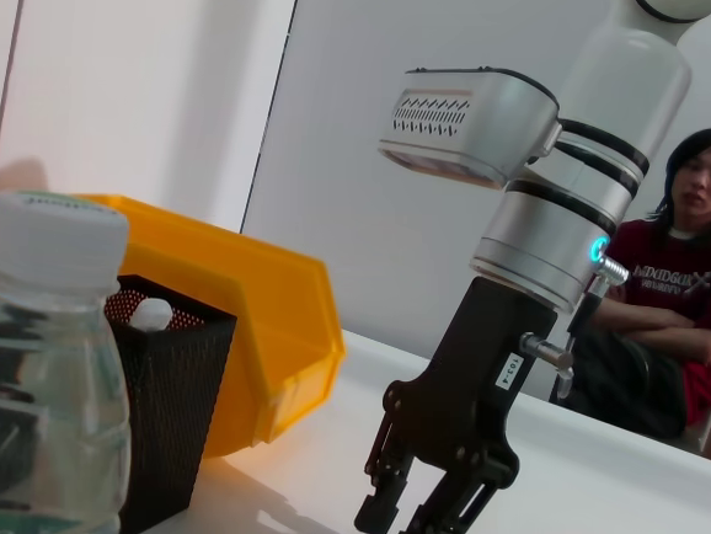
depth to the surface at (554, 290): 35.0 cm
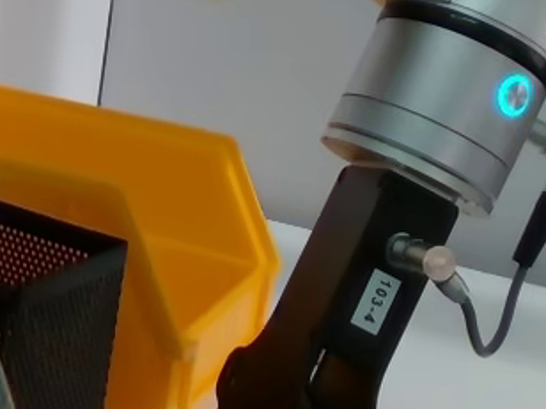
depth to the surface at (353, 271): 33.8 cm
